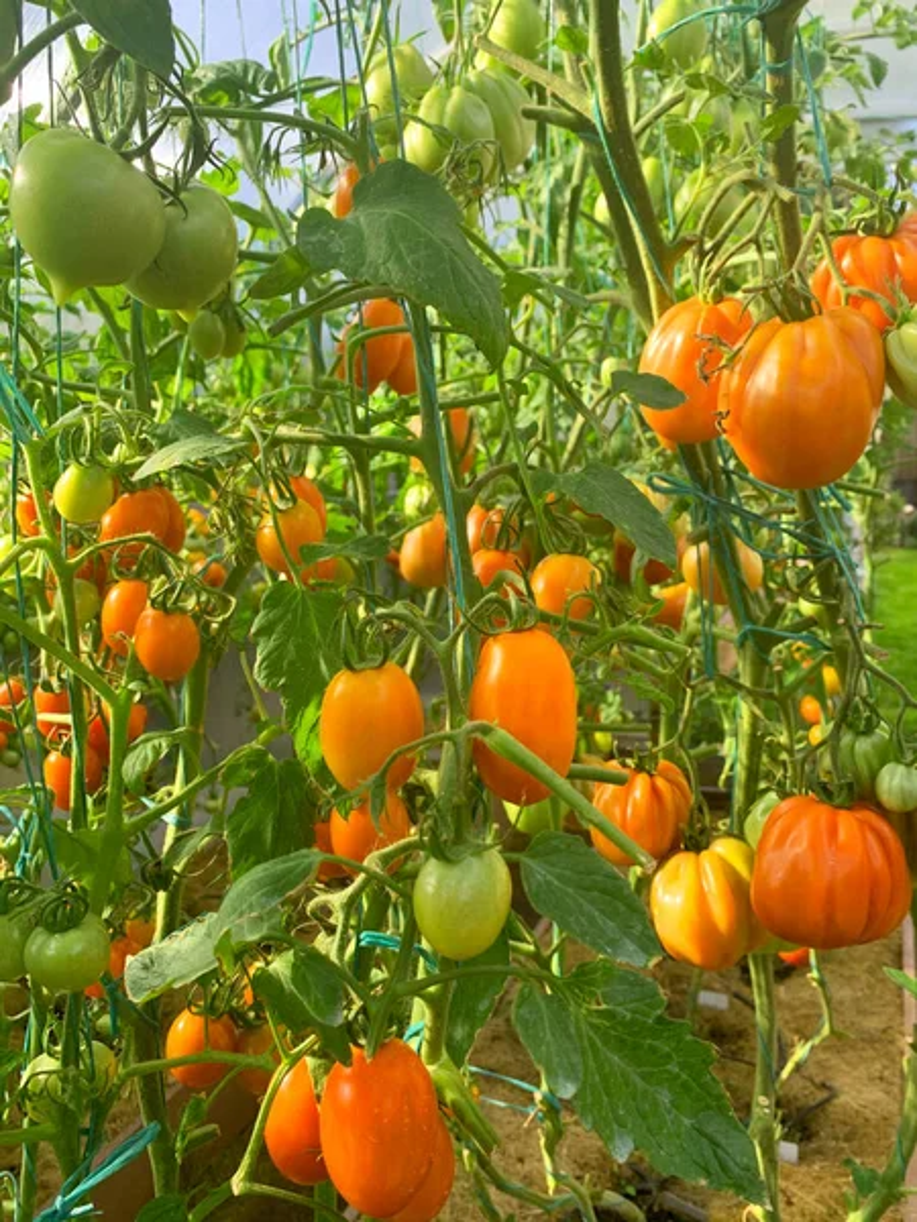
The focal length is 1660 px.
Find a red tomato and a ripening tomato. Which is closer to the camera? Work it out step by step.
Red tomato: at (524, 709), depth ≈ 70.6 cm
Ripening tomato: at (803, 398), depth ≈ 83.9 cm
Depths: 70.6 < 83.9
Answer: red tomato
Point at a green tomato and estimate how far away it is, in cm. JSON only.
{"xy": [84, 212], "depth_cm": 62.6}
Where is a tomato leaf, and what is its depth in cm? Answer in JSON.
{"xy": [640, 1082], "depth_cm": 71.8}
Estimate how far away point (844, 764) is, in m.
1.009
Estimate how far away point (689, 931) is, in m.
1.069
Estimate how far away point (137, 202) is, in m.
0.638
